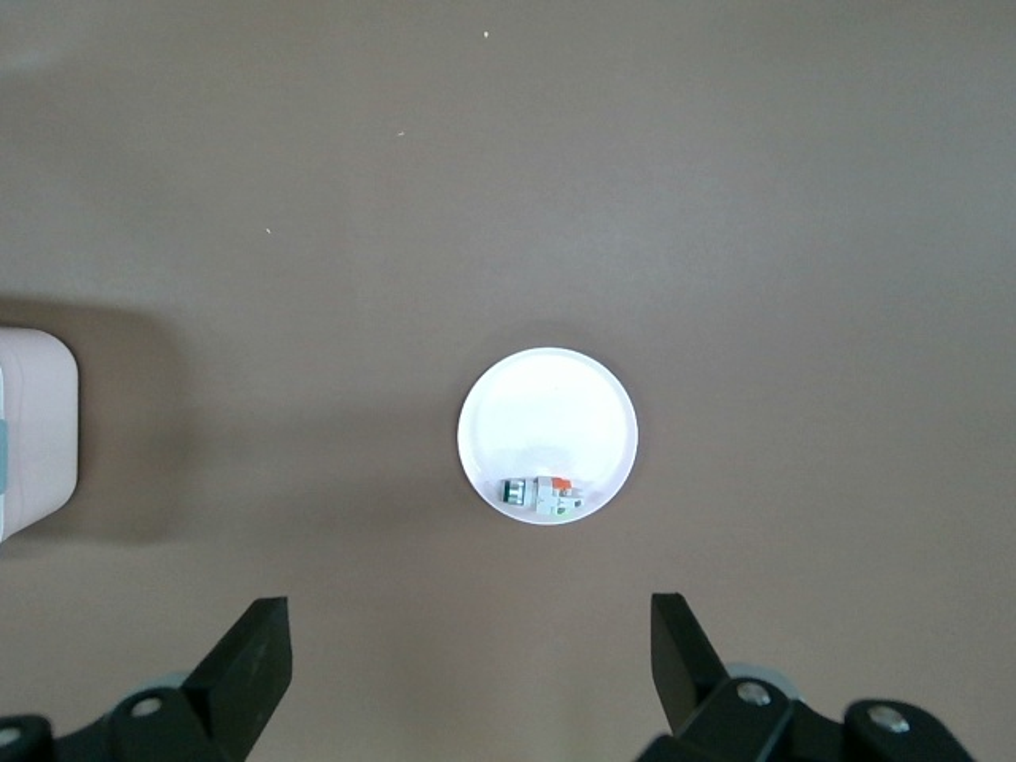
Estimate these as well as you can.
the white plate distance from viewpoint (m) = 0.643
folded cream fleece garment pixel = Not in this picture
